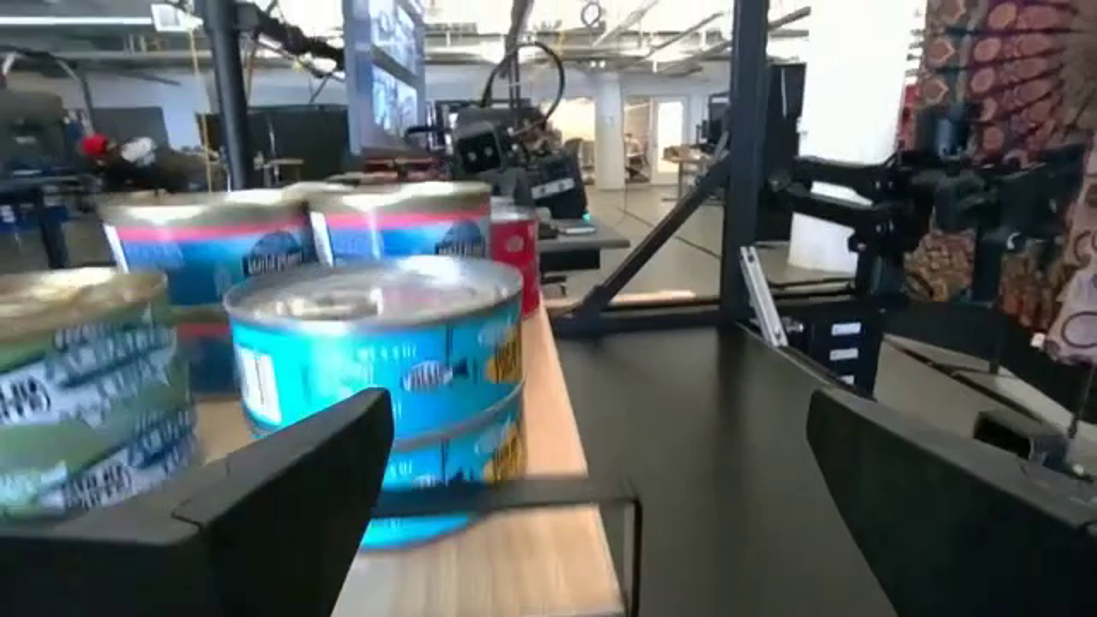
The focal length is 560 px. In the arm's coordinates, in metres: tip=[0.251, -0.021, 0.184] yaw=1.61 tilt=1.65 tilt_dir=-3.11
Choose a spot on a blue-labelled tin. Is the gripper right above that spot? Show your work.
Blue-labelled tin: pixel (398, 324)
Going straight down, the gripper lands at: (604, 507)
Error right in the picture ≈ -0.048 m
Error up in the picture ≈ 0.030 m
Picture right, in the arm's axes = (cos(yaw), sin(yaw)) = (cos(1.61), sin(1.61)) = (-0.039, 0.999)
Picture up, in the arm's axes = (-sin(yaw), cos(yaw)) = (-0.999, -0.039)
Move = error right * picture right + error up * picture up = -0.048 * (-0.039, 0.999) + 0.030 * (-0.999, -0.039) = (-0.028, -0.049) m
Target = tip + move = (0.251, -0.021) + (-0.028, -0.049) = (0.223, -0.070) m
Length of the move = sqrt((-0.028)^2 + (-0.049)^2) = 0.056 m
Lined up (within 0.02 m)? 0.056 >= 0.02, so no
